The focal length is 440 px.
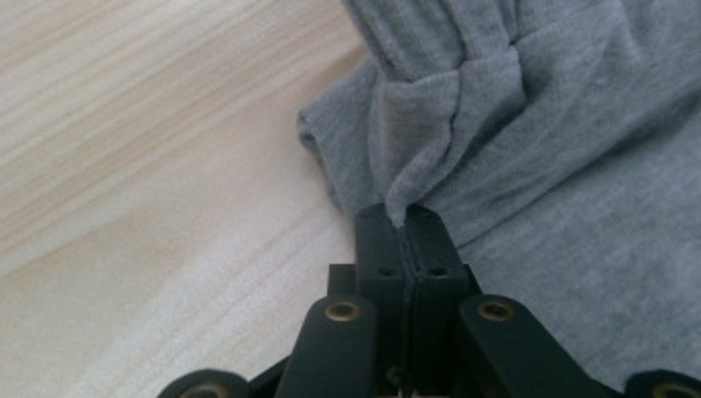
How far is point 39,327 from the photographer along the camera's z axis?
107mm

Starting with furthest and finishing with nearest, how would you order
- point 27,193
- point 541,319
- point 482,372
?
point 27,193 > point 541,319 > point 482,372

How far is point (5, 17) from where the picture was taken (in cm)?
13.8

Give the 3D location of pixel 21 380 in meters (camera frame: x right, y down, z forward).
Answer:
(-0.079, 0.044, 0.103)

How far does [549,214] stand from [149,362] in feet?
0.333

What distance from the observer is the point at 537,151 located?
0.097m

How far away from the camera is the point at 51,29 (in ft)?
0.450

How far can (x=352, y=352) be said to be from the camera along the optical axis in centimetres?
6.2

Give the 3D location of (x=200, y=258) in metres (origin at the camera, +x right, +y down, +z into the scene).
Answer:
(-0.039, 0.016, 0.114)

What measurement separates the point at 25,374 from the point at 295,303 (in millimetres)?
67

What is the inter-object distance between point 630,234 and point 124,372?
0.123 meters

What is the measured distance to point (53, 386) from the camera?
10.3cm

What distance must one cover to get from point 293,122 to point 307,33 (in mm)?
32

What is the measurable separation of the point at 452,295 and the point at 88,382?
0.089 metres

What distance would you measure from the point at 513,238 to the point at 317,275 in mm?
48

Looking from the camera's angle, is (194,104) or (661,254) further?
(194,104)

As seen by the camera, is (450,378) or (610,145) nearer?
(450,378)

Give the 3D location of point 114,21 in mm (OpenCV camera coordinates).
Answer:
(-74, -56, 139)

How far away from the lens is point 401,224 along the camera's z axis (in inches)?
3.70

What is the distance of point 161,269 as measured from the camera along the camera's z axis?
11.3 centimetres

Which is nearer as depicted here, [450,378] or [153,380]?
[450,378]

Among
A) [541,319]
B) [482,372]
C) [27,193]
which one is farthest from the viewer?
[27,193]

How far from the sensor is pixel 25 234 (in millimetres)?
115
